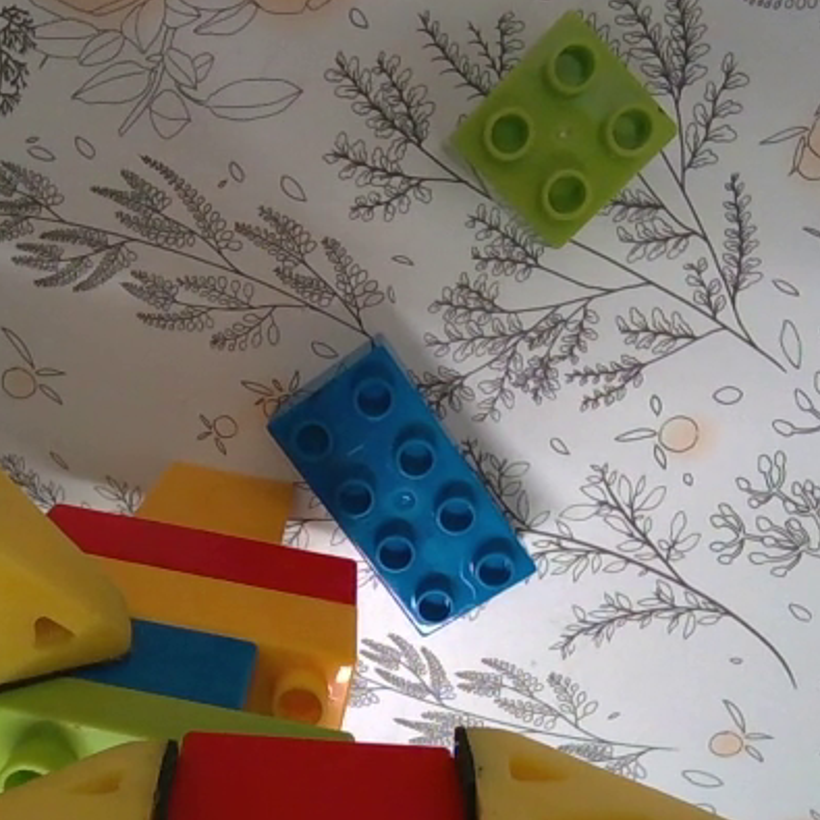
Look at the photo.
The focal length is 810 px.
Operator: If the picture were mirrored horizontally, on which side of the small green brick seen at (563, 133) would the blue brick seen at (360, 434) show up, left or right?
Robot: right
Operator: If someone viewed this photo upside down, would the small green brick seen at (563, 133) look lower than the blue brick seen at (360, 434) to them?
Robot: yes
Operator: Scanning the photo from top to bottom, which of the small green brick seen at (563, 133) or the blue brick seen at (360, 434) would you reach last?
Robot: the blue brick
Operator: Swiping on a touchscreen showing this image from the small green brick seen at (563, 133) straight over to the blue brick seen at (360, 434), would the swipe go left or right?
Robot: left
